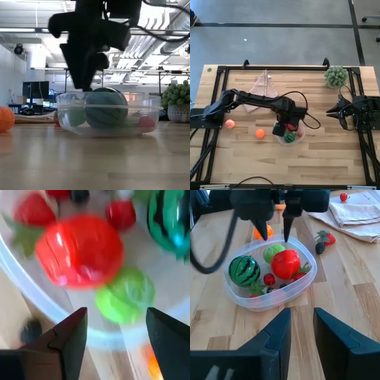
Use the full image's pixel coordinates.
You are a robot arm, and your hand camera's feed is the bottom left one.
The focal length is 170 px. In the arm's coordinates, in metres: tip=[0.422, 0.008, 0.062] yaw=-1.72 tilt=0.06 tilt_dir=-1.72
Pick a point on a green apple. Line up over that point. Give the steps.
Green apple: at (125, 294)
Spot straight below the gripper: (114, 297)
Offset right in the picture ~ 0.009 m
Offset up in the picture ~ 0.001 m
Picture right, in the arm's axes = (cos(yaw), sin(yaw)) = (cos(-1.72), sin(-1.72)) = (-0.149, -0.989)
Picture up, in the arm's axes = (-sin(yaw), cos(yaw)) = (0.989, -0.149)
Move = offset right * picture right + offset up * picture up = 0.009 * (-0.149, -0.989) + 0.001 * (0.989, -0.149) = (0.000, -0.009) m
New position = tip + move = (0.422, 0.008) + (0.000, -0.009) = (0.422, -0.001) m
Length of the move = sqrt(0.000**2 + (-0.009)**2) = 0.009 m
Lined up before moving (within 0.02 m)? 0.009 < 0.02, so yes
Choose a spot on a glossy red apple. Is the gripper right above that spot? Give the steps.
Glossy red apple: at (79, 252)
Spot straight below the gripper: (114, 297)
Offset right in the picture ~ -0.025 m
Offset up in the picture ~ 0.039 m
Picture right, in the arm's axes = (cos(yaw), sin(yaw)) = (cos(-1.72), sin(-1.72)) = (-0.149, -0.989)
Picture up, in the arm's axes = (-sin(yaw), cos(yaw)) = (0.989, -0.149)
Move = offset right * picture right + offset up * picture up = -0.025 * (-0.149, -0.989) + 0.039 * (0.989, -0.149) = (0.042, 0.019) m
New position = tip + move = (0.422, 0.008) + (0.042, 0.019) = (0.464, 0.027) m
Length of the move = sqrt(0.042**2 + 0.019**2) = 0.046 m
Lined up (within 0.02 m)? 0.046 >= 0.02, so no
